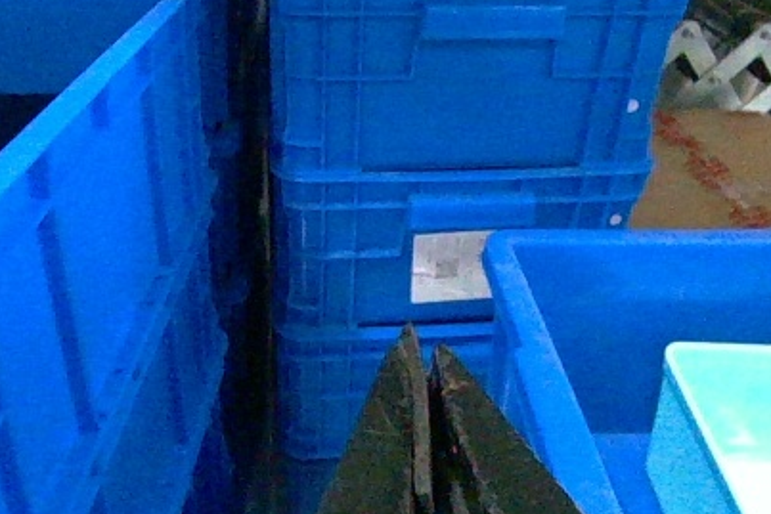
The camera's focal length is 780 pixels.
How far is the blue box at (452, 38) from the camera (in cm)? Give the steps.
Physical size ~ 30.0 cm
Edges: (271, 31), (666, 47)
Size in pixels = sqrt((666 - 271)**2 + (47 - 31)**2) = 395 px
Distance from the camera = focal length * physical size / size in pixels = 780 * 30.0 / 395 = 59.2 cm
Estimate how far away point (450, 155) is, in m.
0.614
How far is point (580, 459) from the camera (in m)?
0.325
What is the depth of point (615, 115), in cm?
61.5
